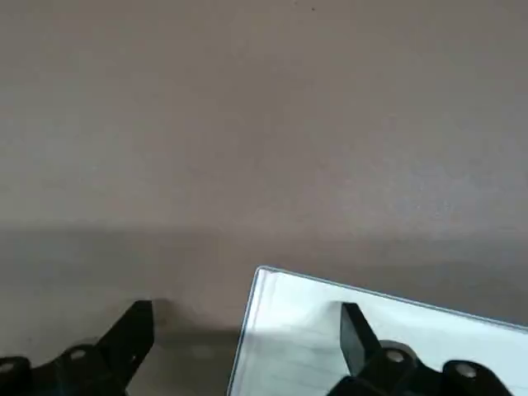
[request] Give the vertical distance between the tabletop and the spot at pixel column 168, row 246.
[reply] Its height is 0 mm.
